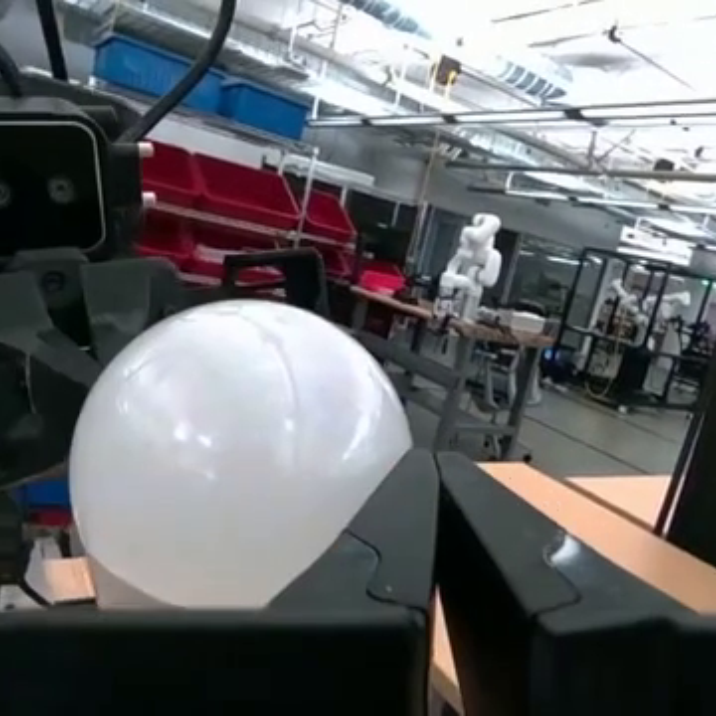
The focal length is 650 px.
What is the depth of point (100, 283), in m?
0.191
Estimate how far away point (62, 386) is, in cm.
17.7
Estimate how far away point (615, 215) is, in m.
5.997
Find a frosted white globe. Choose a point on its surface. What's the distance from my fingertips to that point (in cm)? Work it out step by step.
Where the fingertips would meet: at (431, 469), depth ≈ 10.9 cm
Frosted white globe: at (239, 446), depth ≈ 9.5 cm
Ahead = object depth − fingertip depth = 9.5 − 10.9 = -1.4 cm
Right of the fingertips ≈ -3.0 cm
Down from the fingertips ≈ -0.6 cm
Distance = √(ahead² + right² + down²) = √((-1.4)² + (-3.0)² + (-0.6)²) = 3.4 cm
